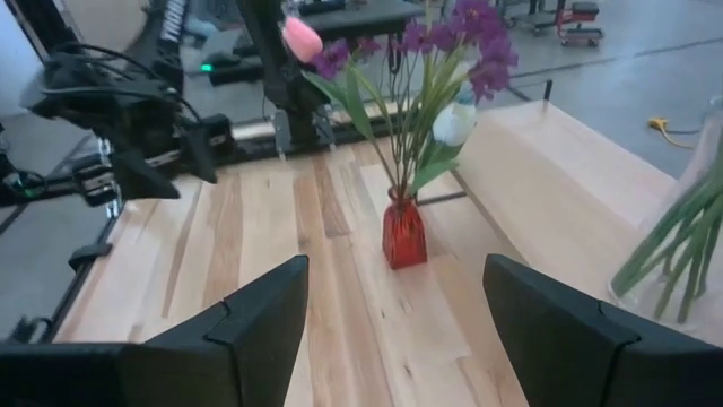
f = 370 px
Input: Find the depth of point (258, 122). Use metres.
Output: Approximately 0.987 metres.
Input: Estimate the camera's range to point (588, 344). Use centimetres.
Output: Roughly 6.5 centimetres from the viewpoint.
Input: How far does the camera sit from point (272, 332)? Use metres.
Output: 0.076 metres or so.
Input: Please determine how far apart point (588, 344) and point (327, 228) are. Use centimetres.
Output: I'd say 52.8 centimetres.
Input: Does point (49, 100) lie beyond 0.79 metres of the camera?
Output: nope
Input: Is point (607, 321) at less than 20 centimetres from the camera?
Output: yep
